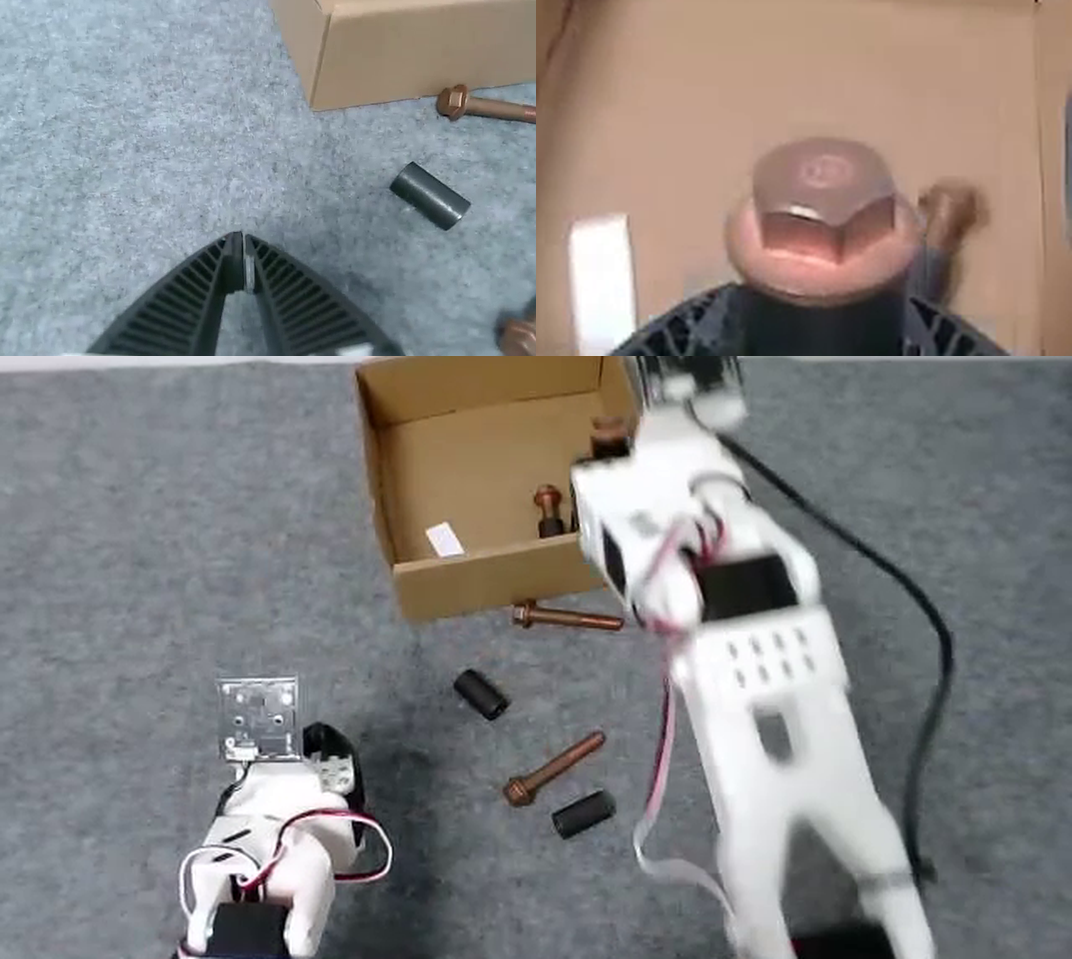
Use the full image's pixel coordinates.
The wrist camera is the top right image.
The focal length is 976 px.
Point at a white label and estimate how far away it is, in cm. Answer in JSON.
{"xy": [604, 270], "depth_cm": 31.9}
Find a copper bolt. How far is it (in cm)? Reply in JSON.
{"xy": [825, 220], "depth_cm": 10.4}
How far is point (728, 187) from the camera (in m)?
0.338
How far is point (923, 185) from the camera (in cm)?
34.1
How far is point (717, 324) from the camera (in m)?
0.118
